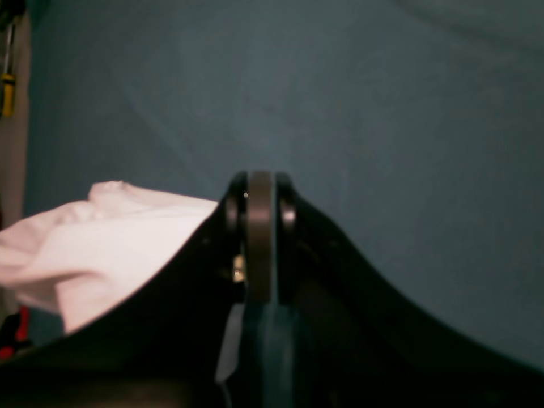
Prompt: Find the depth of the spot at [334, 56].
Response: Estimated at 136 mm.

Prompt: What's the camera's distance to the spot at [203, 54]?
Response: Looks like 208 mm.

Prompt: Q: distance between the spot at [203, 54] and the spot at [162, 61]?
Response: Approximately 55 mm.

